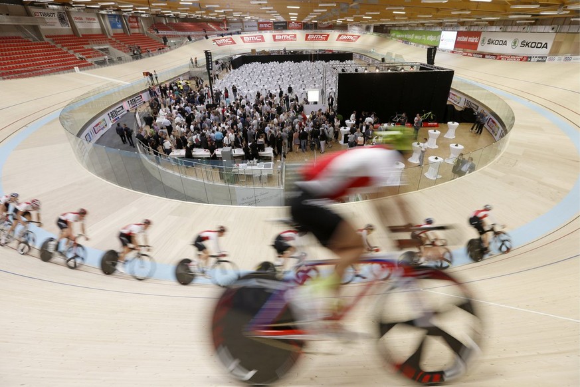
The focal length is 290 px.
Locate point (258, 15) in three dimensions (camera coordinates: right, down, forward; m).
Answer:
(-3.21, -17.91, 28.86)

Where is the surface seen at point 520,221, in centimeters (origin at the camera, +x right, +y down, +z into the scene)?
(469, 56, 583)

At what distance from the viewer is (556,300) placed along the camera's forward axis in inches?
125

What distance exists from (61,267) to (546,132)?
46.2ft

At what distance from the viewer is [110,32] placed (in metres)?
32.3

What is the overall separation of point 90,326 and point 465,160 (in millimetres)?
8243

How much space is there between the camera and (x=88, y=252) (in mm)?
5367

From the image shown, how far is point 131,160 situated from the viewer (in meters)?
7.80

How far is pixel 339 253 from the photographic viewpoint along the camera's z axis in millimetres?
1870

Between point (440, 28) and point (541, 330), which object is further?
point (440, 28)

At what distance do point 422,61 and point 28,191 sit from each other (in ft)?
92.4

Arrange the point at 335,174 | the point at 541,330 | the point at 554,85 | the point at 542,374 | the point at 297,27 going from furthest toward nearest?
the point at 297,27
the point at 554,85
the point at 541,330
the point at 542,374
the point at 335,174

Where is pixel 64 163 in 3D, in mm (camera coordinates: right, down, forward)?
(-6768, -906, 8578)

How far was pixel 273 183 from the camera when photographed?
707cm

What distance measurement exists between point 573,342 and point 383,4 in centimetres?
1258

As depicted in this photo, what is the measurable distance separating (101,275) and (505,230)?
7.50 meters

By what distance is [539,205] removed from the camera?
6.21 m

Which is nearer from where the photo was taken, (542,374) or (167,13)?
(542,374)

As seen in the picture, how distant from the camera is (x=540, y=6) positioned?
10.8 meters

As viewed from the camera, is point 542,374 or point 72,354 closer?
point 542,374

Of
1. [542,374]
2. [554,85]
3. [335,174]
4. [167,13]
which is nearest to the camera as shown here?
[335,174]

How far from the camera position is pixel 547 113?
11.7 meters

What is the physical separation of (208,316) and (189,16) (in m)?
51.8
